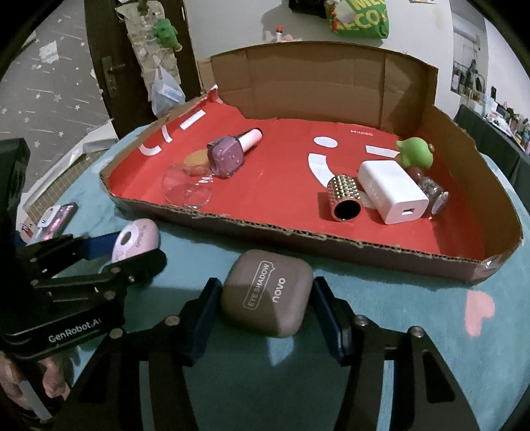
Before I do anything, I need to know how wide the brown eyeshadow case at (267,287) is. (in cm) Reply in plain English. The brown eyeshadow case at (267,287) measures 4.6 cm across.
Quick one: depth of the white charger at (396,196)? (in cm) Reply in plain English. The depth of the white charger at (396,196) is 13.0 cm.
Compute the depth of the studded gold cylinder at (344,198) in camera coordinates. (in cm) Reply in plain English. Looking through the camera, the studded gold cylinder at (344,198) is about 13.6 cm away.
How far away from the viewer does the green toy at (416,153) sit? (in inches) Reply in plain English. Measured from the camera, the green toy at (416,153) is 6.1 in away.
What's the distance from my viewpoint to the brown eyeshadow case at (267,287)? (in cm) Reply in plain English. Relative to the camera, the brown eyeshadow case at (267,287) sits at a depth of 10.5 cm.
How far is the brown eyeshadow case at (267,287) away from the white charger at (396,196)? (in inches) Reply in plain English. In the real scene, the brown eyeshadow case at (267,287) and the white charger at (396,196) are separated by 4.6 in, point to point.
